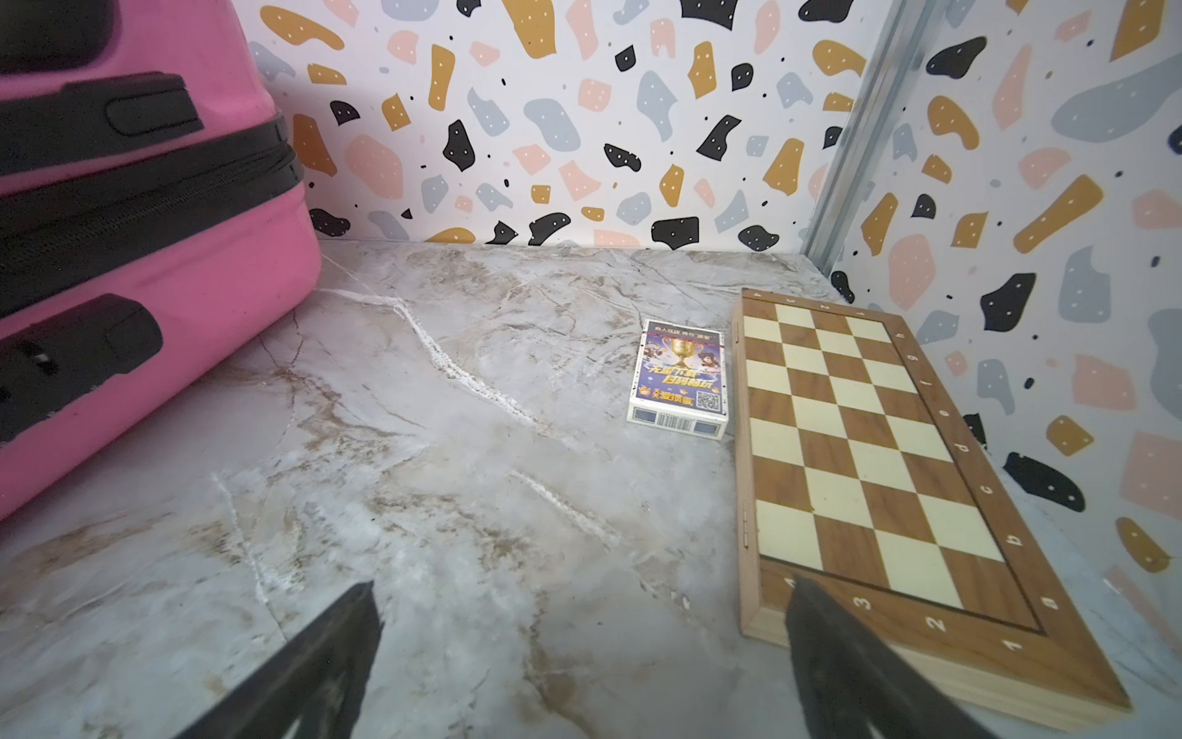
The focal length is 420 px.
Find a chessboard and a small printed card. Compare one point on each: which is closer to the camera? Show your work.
Chessboard: at (876, 509), depth ≈ 18.8 cm
Small printed card: at (679, 380), depth ≈ 26.4 cm
Comparison: 18.8 < 26.4
Closer to the camera: chessboard
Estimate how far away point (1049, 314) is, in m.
0.273
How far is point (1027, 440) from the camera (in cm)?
28.5
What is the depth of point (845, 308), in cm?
32.0
